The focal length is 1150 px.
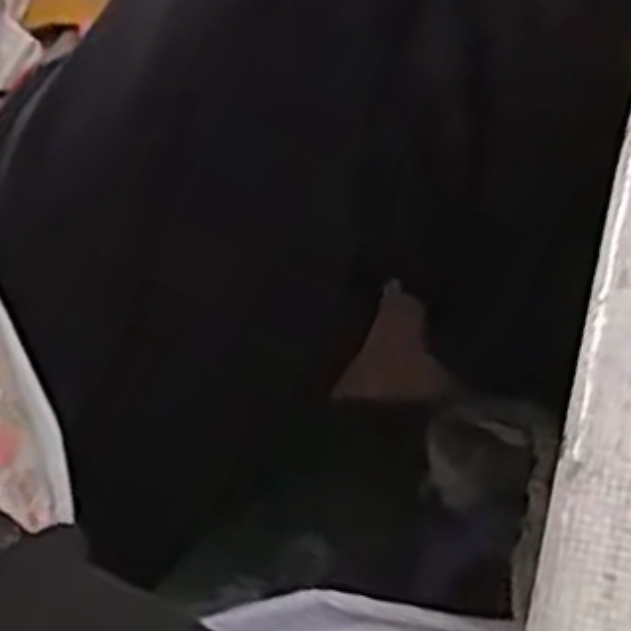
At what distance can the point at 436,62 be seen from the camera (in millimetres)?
395

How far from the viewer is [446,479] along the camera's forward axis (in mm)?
772

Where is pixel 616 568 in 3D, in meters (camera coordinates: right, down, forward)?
(0.067, 0.056, 0.259)

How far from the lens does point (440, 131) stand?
16.09 inches

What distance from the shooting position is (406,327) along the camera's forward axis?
0.655 meters

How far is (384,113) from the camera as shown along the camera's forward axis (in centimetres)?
41.0

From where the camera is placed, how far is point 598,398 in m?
0.279

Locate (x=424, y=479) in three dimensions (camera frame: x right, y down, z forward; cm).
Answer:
(7.3, 10.7, 77.6)

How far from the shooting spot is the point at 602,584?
0.844 ft

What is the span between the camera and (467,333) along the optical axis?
45.4 centimetres

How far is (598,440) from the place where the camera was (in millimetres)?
274

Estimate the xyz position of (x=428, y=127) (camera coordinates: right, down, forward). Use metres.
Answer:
(0.041, -0.068, 0.409)
